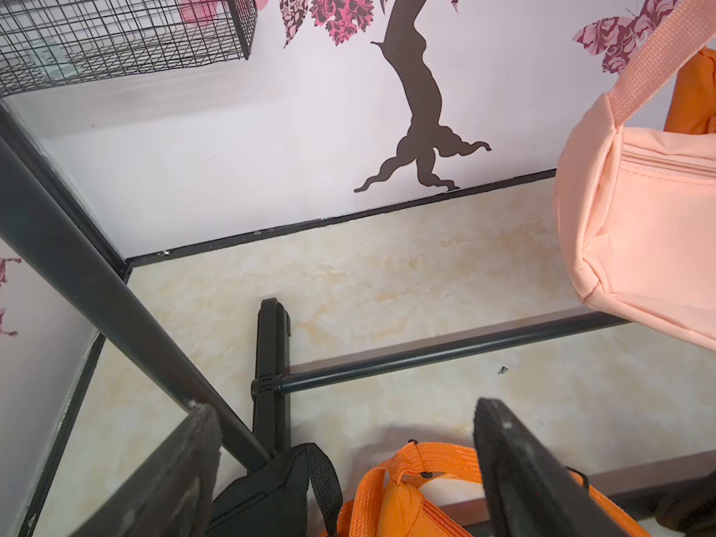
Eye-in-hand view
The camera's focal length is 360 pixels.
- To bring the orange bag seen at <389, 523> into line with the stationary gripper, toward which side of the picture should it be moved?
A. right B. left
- B
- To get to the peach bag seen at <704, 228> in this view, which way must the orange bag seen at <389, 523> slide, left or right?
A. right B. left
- A
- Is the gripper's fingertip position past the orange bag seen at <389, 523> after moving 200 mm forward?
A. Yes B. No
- A
